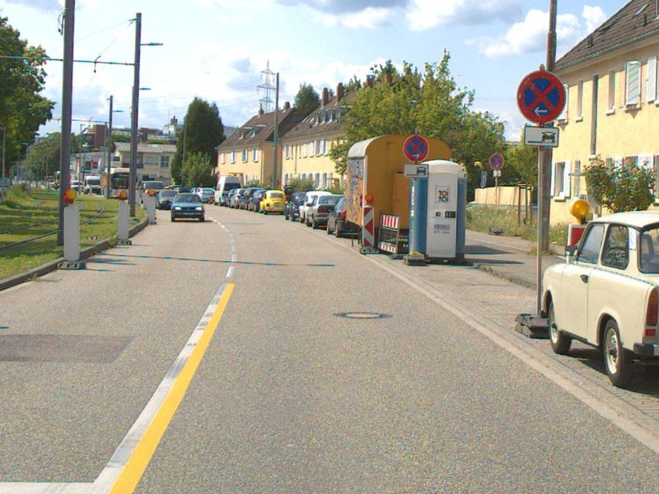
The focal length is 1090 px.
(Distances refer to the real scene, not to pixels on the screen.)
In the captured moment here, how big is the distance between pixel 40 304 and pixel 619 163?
25.4 m

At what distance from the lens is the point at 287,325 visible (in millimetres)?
13234

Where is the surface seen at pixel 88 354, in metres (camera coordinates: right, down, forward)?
(-2.33, 0.99, 10.63)

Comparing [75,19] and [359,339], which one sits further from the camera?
[75,19]

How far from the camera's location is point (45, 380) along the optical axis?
360 inches

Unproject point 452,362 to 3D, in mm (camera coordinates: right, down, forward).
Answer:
(1160, 1043, 10335)

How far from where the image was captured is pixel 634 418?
784 centimetres

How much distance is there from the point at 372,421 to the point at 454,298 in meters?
9.35

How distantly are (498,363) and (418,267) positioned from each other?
13699mm

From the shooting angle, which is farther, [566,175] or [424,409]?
[566,175]

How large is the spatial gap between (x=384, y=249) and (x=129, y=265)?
8.54 metres

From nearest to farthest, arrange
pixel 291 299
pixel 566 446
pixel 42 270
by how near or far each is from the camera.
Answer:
pixel 566 446, pixel 291 299, pixel 42 270

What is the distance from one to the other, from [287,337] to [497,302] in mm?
5148

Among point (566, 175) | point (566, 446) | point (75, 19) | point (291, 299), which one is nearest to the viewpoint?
point (566, 446)

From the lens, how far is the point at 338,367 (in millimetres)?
9964

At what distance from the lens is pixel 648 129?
3382 centimetres

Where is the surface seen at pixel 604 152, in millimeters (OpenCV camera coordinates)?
(9673, -3154, 37894)

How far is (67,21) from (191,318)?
15.8 m

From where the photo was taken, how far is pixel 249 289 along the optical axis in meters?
18.1

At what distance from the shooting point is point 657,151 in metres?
33.2

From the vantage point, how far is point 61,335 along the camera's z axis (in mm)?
11994

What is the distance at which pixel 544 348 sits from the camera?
37.2 feet

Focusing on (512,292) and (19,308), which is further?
(512,292)
